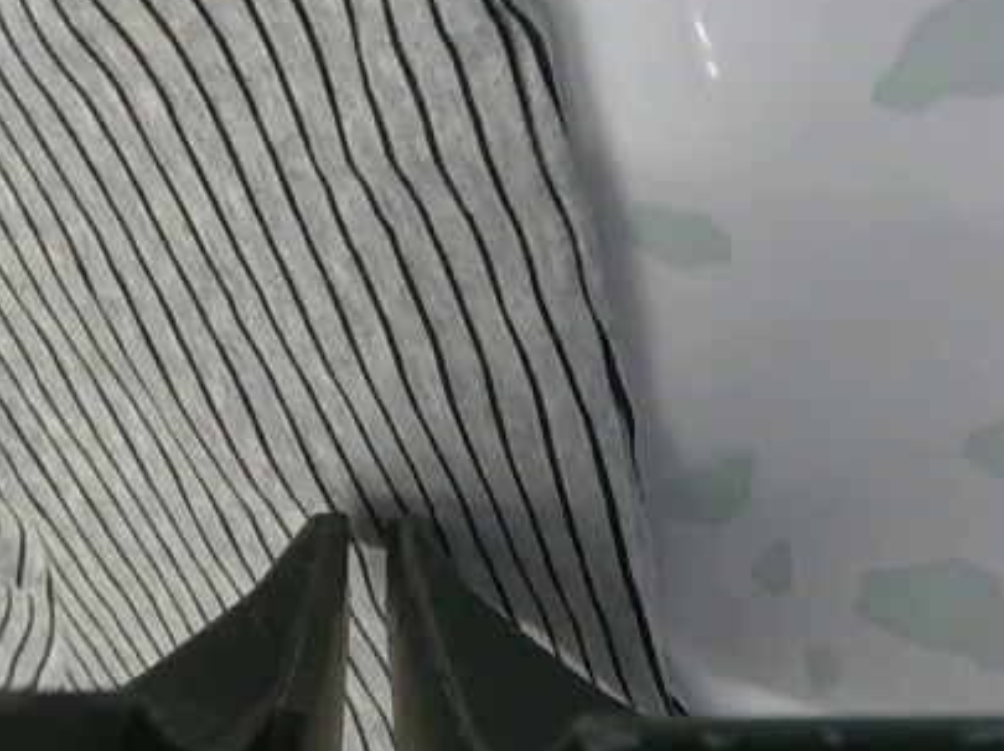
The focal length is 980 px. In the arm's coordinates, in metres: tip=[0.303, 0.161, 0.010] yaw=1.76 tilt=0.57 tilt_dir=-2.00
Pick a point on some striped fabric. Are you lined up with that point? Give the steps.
Striped fabric: at (58, 177)
Spot straight below the gripper: (369, 526)
Error right in the image ≈ -0.051 m
Error up in the image ≈ 0.048 m
Image right, in the arm's axes = (cos(yaw), sin(yaw)) = (cos(1.76), sin(1.76)) = (-0.188, 0.982)
Image up, in the arm's axes = (-sin(yaw), cos(yaw)) = (-0.982, -0.188)
Move = error right · image right + error up · image up = -0.051 · (-0.188, 0.982) + 0.048 · (-0.982, -0.188) = (-0.038, -0.059) m
Goal = tip + move = (0.303, 0.161) + (-0.038, -0.059) = (0.265, 0.102) m
Distance to move = √((-0.038)² + (-0.059)²) = 0.070 m
Lined up (within 0.02 m)? 0.070 ≥ 0.02, so no
